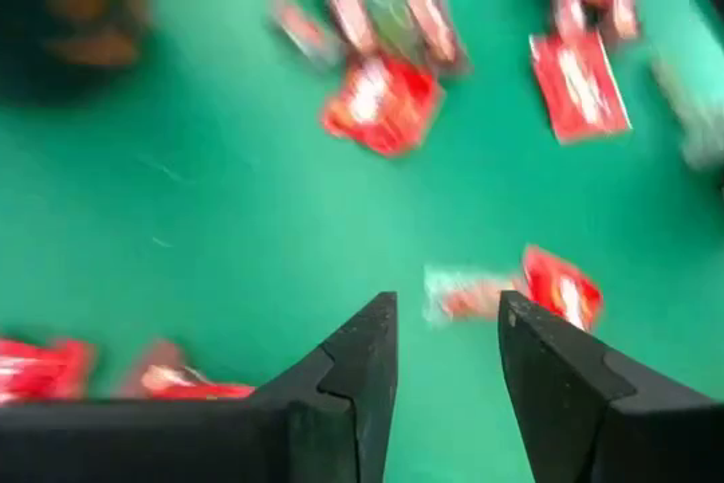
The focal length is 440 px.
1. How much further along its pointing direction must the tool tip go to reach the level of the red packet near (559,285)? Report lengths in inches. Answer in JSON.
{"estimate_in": 7.3}
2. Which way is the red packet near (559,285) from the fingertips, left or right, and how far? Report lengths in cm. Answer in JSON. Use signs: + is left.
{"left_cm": -9.8}
